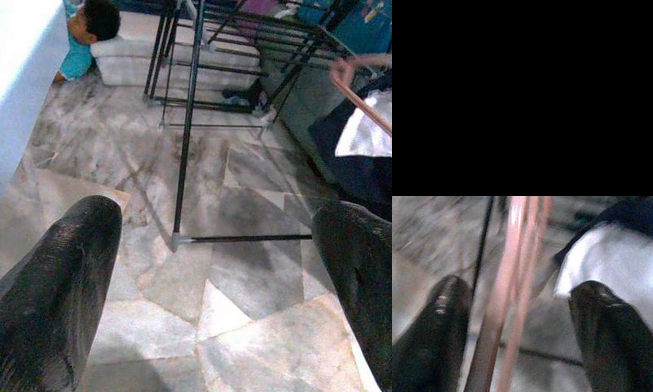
Pixel (400,226) and pixel (405,306): which is further from the camera?
pixel (400,226)
Given pixel (438,312) and pixel (402,223), return the one closer to the camera.
pixel (438,312)
Find which of pixel (541,389) and pixel (581,289) lies farther from the camera.
pixel (541,389)
Are the camera and pixel (562,390) separated by more than 35 centimeters?
Yes.
Distance of pixel (400,226) relative to pixel (581,289)? Measure in cm. Digits only.
112.6
